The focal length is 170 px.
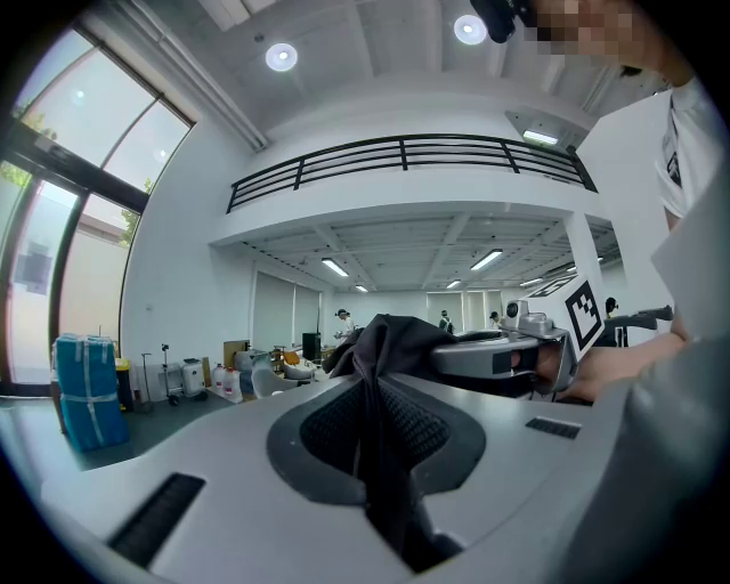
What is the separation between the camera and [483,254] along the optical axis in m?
3.278

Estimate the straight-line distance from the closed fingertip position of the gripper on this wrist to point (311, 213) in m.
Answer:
1.965

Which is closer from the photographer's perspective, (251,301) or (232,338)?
(232,338)

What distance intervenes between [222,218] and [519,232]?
4874 mm

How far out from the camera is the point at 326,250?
329.7cm

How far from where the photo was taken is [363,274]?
454.9cm

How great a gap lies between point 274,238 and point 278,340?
2.477 m

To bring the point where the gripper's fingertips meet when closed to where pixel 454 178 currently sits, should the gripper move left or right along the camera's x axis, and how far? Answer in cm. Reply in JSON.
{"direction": "right", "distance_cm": 91.4}

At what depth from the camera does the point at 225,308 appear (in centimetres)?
249.2

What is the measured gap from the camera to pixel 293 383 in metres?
1.338

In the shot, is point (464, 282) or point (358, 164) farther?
point (464, 282)

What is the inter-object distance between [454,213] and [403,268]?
92.96 inches

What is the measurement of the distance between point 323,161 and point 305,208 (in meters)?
0.931

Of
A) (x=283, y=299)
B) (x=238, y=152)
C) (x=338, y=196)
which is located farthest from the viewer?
(x=283, y=299)

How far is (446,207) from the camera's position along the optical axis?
155.9 centimetres

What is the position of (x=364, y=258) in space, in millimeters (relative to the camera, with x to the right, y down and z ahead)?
(-12, -719, 3693)

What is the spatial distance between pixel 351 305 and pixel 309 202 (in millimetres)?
4492

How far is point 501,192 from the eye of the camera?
1353mm

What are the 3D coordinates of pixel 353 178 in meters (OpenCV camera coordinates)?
(-0.133, -1.260, 1.717)

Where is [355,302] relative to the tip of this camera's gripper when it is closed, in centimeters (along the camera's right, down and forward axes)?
(-34.7, 35.0, 589.7)

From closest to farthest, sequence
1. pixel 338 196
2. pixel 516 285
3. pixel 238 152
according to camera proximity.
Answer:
pixel 338 196, pixel 238 152, pixel 516 285

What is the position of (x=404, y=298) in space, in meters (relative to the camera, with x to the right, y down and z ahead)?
(1.311, 0.231, 5.643)

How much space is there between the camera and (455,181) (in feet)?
4.818

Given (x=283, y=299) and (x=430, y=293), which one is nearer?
(x=283, y=299)

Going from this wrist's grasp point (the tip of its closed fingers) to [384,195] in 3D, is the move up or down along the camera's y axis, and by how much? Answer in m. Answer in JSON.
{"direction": "up", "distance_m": 1.025}

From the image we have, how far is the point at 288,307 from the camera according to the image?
4.334 m

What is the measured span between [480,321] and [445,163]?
4981 millimetres
